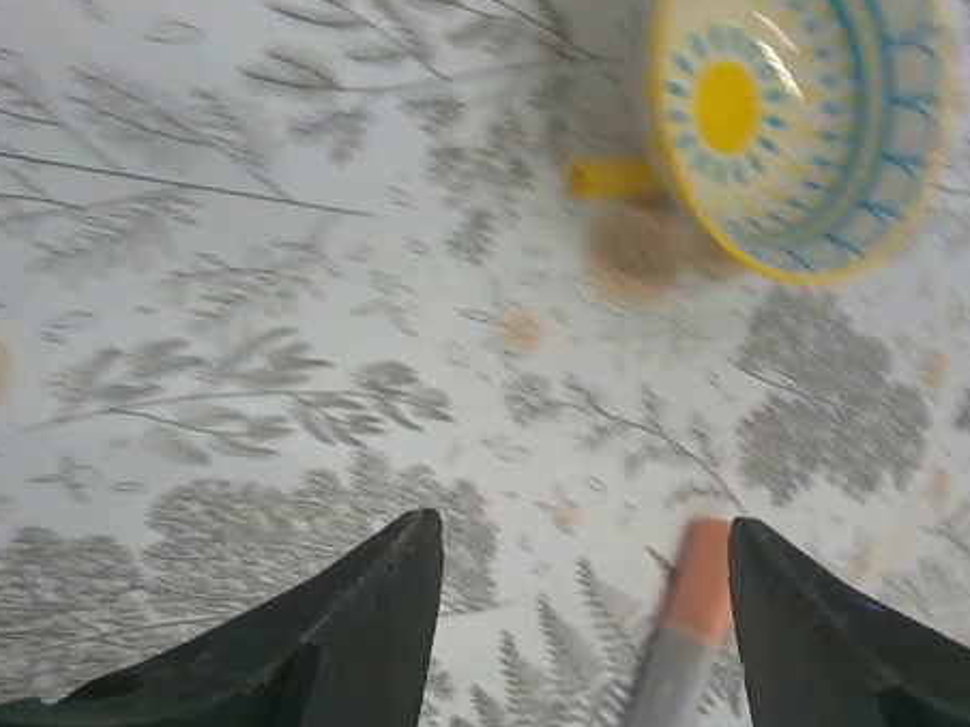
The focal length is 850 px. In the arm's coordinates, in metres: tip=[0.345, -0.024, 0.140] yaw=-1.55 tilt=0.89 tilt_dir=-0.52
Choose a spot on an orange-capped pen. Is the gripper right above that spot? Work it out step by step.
Orange-capped pen: at (672, 659)
Where the gripper would land: (366, 438)
Gap right in the picture ≈ 0.108 m
Gap up in the picture ≈ -0.090 m
Picture right, in the arm's axes = (cos(yaw), sin(yaw)) = (cos(-1.55), sin(-1.55)) = (0.021, -1.000)
Picture up, in the arm's axes = (-sin(yaw), cos(yaw)) = (1.000, 0.021)
Move = gap right × picture right + gap up × picture up = 0.108 × (0.021, -1.000) + (-0.090) × (1.000, 0.021) = (-0.088, -0.110) m
New position = tip + move = (0.345, -0.024) + (-0.088, -0.110) = (0.257, -0.134) m
Distance to move = √((-0.088)² + (-0.110)²) = 0.141 m
Lined up (within 0.02 m)? 0.141 ≥ 0.02, so no
